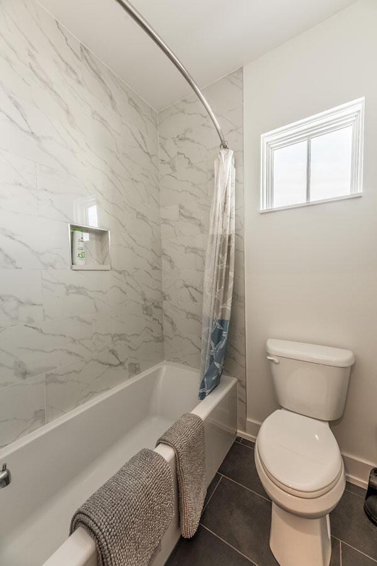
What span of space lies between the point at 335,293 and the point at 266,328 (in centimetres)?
46

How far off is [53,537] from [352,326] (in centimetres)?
179

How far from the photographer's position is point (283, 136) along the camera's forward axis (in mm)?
1426

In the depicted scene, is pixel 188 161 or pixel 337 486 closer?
pixel 337 486

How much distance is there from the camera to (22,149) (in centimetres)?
110

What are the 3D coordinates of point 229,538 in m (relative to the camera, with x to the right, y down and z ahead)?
(0.19, 1.19, 1.04)

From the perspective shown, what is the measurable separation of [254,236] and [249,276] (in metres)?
0.27

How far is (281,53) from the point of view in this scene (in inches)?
53.3

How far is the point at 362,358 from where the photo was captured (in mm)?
1231

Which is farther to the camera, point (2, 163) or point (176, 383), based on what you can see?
point (176, 383)

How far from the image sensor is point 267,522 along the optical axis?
109cm

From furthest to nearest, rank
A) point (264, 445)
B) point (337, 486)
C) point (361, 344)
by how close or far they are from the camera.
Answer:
point (361, 344) → point (264, 445) → point (337, 486)

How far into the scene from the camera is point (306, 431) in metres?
1.10

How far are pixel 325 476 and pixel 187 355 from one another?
117 cm

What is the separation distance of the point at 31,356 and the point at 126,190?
122cm

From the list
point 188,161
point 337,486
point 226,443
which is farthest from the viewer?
point 188,161

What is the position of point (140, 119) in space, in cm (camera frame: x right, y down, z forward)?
(-38, -128, 174)

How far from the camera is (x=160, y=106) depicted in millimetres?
1843

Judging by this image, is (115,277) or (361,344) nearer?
(361,344)

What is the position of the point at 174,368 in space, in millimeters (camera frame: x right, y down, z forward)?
(-114, 726, 1882)

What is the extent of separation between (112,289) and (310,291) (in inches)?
50.7

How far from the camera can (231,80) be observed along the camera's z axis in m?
1.54

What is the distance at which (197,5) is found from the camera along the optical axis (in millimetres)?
1150
